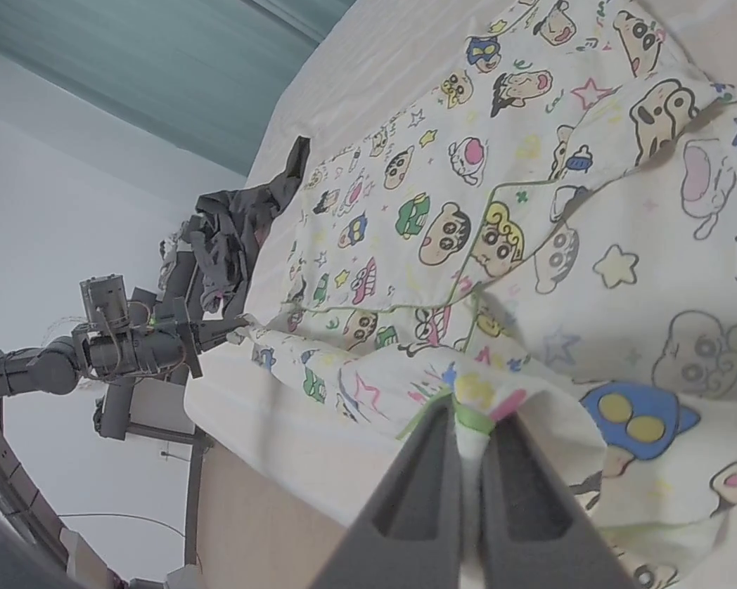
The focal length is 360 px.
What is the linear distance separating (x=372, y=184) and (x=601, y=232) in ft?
0.965

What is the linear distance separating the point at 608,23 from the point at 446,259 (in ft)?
0.692

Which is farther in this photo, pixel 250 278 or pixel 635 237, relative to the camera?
pixel 250 278

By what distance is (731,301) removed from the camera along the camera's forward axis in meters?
0.106

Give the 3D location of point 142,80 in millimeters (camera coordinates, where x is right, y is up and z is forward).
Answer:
(-1558, 1267, 1997)

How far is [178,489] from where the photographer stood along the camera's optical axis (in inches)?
102.13

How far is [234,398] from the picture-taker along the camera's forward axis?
70.1 centimetres

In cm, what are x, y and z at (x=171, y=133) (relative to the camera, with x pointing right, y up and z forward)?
(-152.8, 110.2, 248.0)

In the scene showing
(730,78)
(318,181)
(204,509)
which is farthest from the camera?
(204,509)

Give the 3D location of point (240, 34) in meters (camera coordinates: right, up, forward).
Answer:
(-0.748, 1.296, 1.608)

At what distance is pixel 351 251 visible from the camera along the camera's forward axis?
425 mm

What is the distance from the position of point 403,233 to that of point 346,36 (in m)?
0.952

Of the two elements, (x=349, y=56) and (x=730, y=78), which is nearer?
(x=730, y=78)

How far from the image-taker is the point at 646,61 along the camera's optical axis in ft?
0.468

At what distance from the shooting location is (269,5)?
142.8cm

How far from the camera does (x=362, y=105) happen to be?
0.561m

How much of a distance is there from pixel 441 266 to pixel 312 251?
0.275 meters

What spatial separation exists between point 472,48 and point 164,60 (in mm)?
2330

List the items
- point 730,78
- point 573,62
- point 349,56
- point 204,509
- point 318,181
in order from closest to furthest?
point 730,78 → point 573,62 → point 318,181 → point 349,56 → point 204,509

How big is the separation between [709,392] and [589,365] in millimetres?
58

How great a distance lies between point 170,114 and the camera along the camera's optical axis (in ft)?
7.504

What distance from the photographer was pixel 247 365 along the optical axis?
26.58 inches

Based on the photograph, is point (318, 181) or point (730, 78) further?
point (318, 181)
